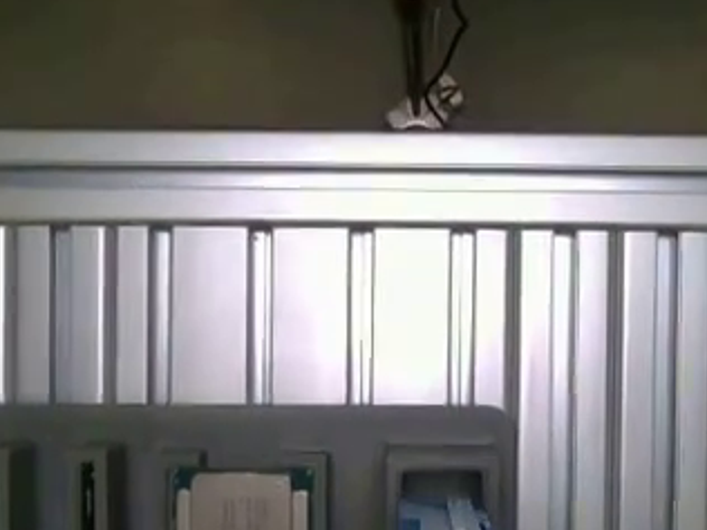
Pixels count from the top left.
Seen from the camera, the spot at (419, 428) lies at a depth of 13 inches.
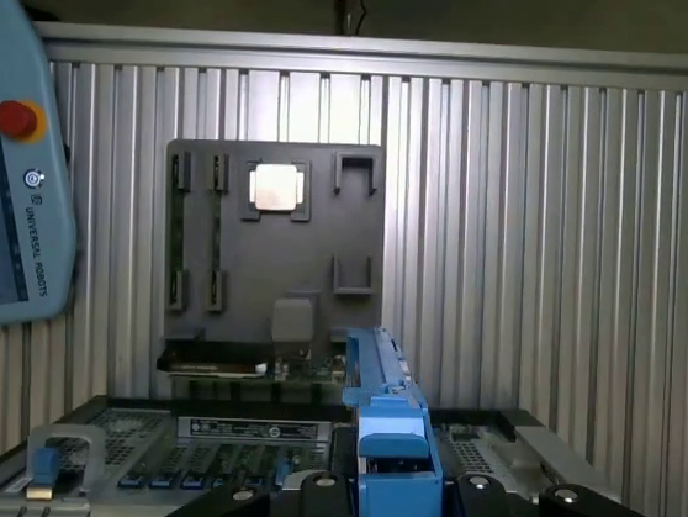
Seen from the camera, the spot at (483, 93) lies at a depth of 19 inches.
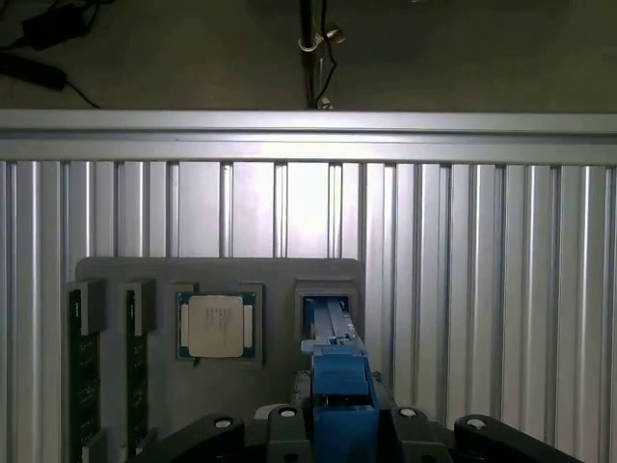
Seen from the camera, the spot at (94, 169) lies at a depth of 11 inches.
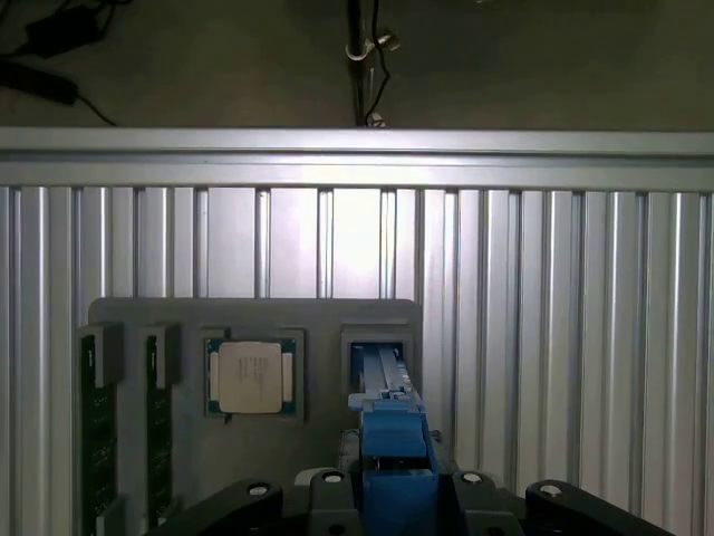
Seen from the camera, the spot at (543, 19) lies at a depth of 44 inches.
